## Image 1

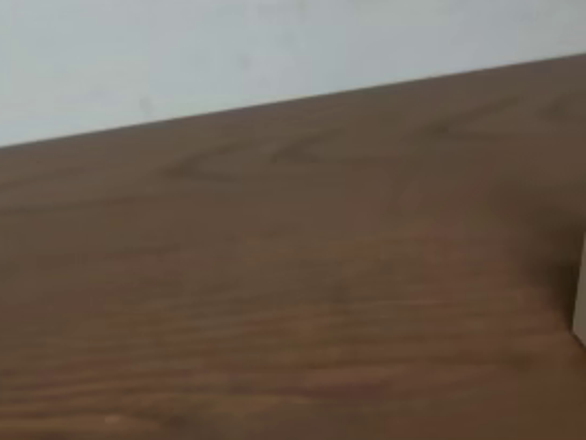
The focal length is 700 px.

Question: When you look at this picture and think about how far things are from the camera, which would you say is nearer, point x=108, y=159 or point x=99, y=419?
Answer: point x=99, y=419

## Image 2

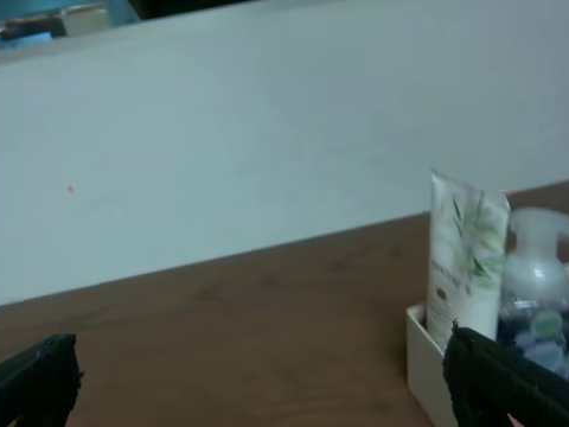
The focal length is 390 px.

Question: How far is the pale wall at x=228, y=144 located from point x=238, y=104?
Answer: 6.0 cm

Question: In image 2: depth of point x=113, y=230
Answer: 60.3 cm

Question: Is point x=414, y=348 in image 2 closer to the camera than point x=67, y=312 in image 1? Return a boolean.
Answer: true

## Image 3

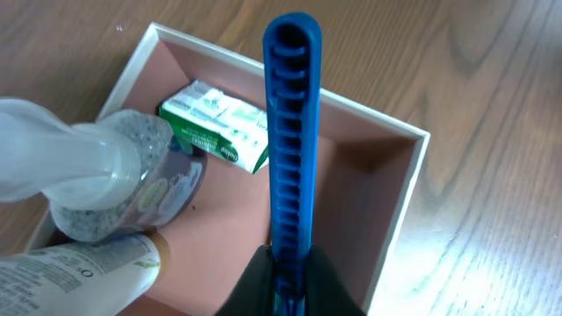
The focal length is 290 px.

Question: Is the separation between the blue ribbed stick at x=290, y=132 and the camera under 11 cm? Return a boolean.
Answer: true

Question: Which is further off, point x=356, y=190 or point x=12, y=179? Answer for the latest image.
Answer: point x=356, y=190

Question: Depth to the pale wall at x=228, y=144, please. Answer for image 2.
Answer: 58.5 cm

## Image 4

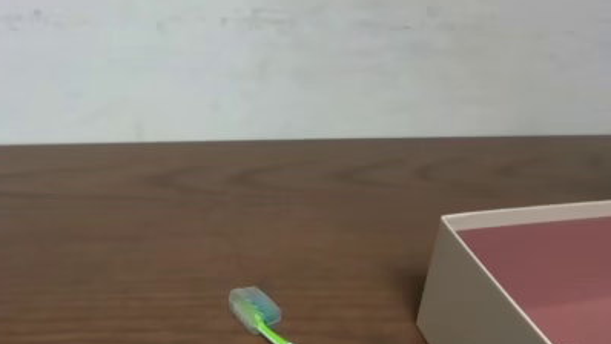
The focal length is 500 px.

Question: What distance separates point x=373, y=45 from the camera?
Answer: 60.0 cm

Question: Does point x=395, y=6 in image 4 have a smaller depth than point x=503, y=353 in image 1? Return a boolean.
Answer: false

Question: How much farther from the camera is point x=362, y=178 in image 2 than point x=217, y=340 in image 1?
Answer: 28.2 cm

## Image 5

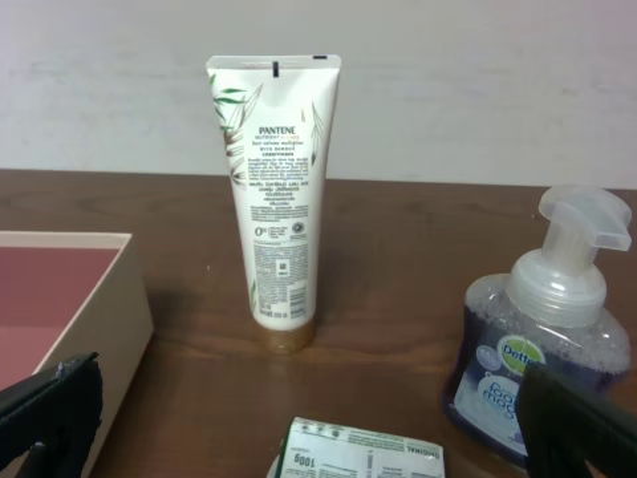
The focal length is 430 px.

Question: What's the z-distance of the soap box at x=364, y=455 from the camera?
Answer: 22.9 cm

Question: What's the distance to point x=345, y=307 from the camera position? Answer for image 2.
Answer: 49.2 cm

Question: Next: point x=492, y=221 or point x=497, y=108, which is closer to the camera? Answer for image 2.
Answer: point x=492, y=221

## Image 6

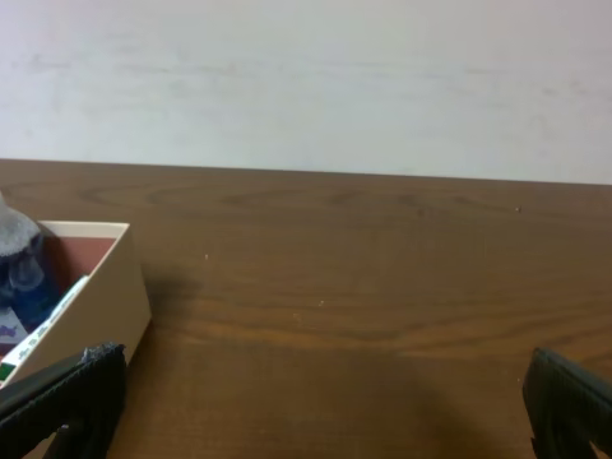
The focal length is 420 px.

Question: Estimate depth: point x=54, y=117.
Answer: 61.0 cm

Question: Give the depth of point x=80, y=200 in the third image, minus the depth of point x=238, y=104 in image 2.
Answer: -43.5 cm

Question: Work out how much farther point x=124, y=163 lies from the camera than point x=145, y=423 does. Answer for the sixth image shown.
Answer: 36.7 cm

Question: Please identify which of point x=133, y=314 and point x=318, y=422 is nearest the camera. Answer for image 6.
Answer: point x=318, y=422

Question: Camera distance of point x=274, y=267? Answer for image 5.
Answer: 28.9 cm

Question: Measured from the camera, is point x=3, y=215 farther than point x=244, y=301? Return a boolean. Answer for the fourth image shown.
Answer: true

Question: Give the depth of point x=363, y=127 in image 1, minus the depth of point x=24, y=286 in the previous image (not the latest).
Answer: 24.1 cm

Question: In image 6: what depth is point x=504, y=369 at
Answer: 30.2 cm

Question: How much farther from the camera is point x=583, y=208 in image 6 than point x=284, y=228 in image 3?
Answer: 44.2 cm

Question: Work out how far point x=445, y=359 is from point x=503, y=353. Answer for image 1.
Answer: 2.7 cm

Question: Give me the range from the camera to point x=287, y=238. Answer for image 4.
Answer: 44.0 cm

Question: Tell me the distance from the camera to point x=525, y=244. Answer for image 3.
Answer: 25.6 cm

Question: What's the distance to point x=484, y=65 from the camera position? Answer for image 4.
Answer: 63.5 cm

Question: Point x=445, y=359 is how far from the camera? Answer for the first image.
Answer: 33.9 cm

